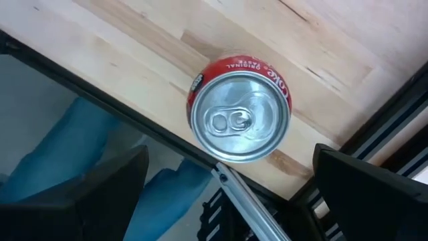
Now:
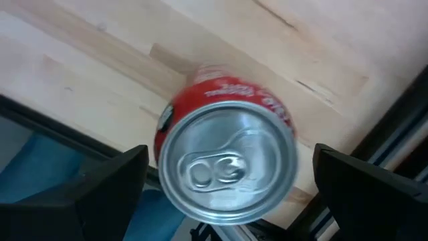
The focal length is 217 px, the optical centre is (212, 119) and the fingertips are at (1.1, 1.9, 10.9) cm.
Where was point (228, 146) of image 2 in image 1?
[240, 104]
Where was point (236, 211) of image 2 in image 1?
[242, 154]
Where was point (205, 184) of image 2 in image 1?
[222, 130]
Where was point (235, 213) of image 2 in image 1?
[241, 155]
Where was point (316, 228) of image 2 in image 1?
[312, 201]
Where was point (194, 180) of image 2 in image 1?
[214, 126]
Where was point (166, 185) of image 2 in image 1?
[195, 130]
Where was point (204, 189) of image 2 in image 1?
[221, 133]
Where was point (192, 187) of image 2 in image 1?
[213, 131]
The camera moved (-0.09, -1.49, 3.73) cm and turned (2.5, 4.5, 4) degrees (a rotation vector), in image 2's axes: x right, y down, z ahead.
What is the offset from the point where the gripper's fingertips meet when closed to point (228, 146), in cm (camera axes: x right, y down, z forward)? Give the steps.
Match in image 1: (240, 104)
Lens distortion: small
Without the rotation = (240, 104) rotated by (-2.5, -4.5, -4) degrees = (222, 112)
Shift in y = 112 - 146 = -34 px
Pixels from centre = 112 - 119 = -7 px
Depth = (focal length × move down - pixels from centre × move ahead) / shift = (217 × (-1.49) - (-7) × 3.73) / (-34) = (-323.33 - (-26.11)) / (-34) = -297.22 / (-34) = 8.7 cm
Right of the camera = (x - centre x) × depth / focal length = (228 - 212) × 8.7 / 217 = 0.6 cm
Down from the camera = (y - centre y) × depth / focal length = (146 - 119) × 8.7 / 217 = 1.1 cm
Offset = (right, down, depth) - fingertips = (0.6, 1.1, 8.7) - (1.1, 1.9, 10.9) = (-0.5, -0.8, -2.2) cm
Between the fingers? maybe
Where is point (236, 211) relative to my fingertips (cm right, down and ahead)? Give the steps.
Match in image 1: (242, 154)
Lens distortion: small
Without the rotation = (242, 154) rotated by (-2.5, -4.5, -4) degrees = (228, 162)
Shift in y = 162 - 211 = -49 px
Pixels from centre = 162 - 119 = 43 px
Depth = (focal length × move down - pixels from centre × move ahead) / shift = (217 × (-1.49) - 43 × 3.73) / (-49) = (-323.33 - 160.39) / (-49) = -483.72 / (-49) = 9.9 cm
Right of the camera = (x - centre x) × depth / focal length = (236 - 212) × 9.9 / 217 = 1.1 cm
Down from the camera = (y - centre y) × depth / focal length = (211 - 119) × 9.9 / 217 = 4.2 cm
Offset = (right, down, depth) - fingertips = (1.1, 4.2, 9.9) - (1.1, 1.9, 10.9) = (0.0, 2.3, -1.0) cm
Between the fingers? no
